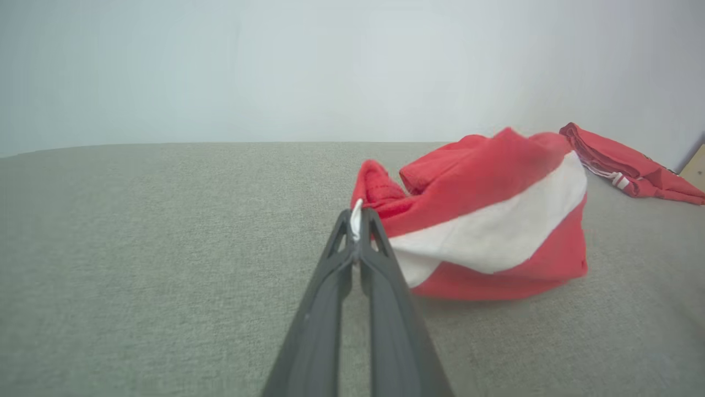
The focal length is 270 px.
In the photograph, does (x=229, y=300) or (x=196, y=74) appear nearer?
(x=229, y=300)

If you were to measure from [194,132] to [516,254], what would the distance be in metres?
0.569

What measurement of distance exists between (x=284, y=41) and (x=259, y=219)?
383mm

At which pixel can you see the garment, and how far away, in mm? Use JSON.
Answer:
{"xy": [485, 231], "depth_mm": 135}

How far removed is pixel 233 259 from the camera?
0.200 meters

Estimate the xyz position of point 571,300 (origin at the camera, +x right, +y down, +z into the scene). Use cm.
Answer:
(17.4, 7.2, 20.6)

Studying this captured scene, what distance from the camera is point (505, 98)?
0.621 m

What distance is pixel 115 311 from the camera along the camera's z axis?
162 mm

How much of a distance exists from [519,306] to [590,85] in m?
0.769

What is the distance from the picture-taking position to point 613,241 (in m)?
0.271

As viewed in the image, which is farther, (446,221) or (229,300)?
(229,300)

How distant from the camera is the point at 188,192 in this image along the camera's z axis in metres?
0.261

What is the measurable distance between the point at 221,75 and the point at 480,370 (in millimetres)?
555

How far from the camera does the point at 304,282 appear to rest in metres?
0.191

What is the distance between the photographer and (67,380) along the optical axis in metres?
0.132

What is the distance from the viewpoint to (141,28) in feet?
1.341

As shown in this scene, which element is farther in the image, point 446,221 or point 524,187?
point 524,187

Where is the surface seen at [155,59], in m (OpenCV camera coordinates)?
(-0.332, -0.255, 0.436)
